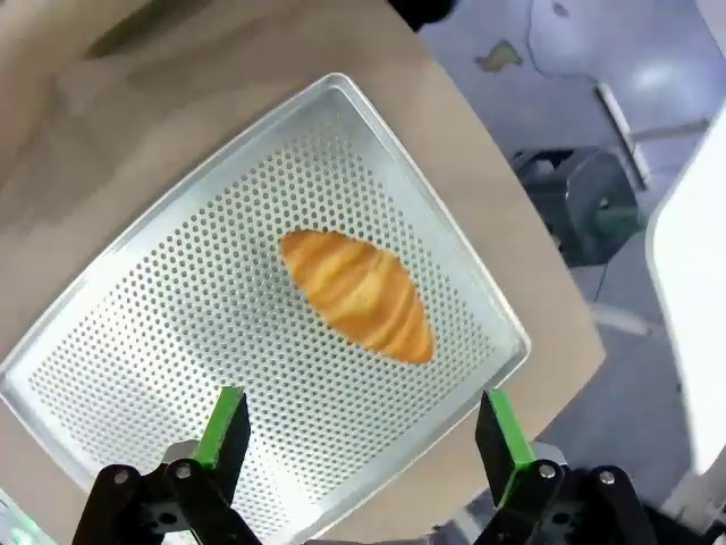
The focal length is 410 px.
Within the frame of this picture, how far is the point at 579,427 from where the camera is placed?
5.103 feet

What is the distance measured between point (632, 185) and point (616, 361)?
0.778 metres

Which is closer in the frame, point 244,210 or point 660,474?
point 244,210

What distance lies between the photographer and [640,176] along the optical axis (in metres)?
1.503

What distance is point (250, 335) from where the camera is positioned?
311 millimetres

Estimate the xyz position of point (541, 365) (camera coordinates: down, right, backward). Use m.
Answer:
(0.086, 0.180, -0.386)

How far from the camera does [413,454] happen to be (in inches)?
13.80

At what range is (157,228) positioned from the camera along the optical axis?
11.17 inches

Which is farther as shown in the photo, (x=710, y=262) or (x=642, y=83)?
(x=642, y=83)

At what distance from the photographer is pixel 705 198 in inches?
17.57

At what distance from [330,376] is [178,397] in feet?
0.417

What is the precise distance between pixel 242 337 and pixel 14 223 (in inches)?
8.85

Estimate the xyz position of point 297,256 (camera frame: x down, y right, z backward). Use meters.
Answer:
(-0.017, -0.046, -0.282)

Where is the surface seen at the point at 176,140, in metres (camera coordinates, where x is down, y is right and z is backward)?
(-0.108, -0.144, -0.281)

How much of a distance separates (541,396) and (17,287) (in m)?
0.507

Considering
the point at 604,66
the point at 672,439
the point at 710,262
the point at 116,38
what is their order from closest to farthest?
the point at 116,38 → the point at 710,262 → the point at 604,66 → the point at 672,439

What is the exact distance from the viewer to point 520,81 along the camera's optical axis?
1.329 meters

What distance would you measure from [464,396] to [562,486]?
0.289 meters

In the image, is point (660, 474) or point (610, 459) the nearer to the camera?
point (610, 459)

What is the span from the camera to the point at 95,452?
285 mm

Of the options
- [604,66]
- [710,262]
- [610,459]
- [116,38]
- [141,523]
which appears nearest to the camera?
[141,523]

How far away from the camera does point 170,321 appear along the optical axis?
0.964ft

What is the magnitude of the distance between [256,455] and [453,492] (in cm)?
20.2
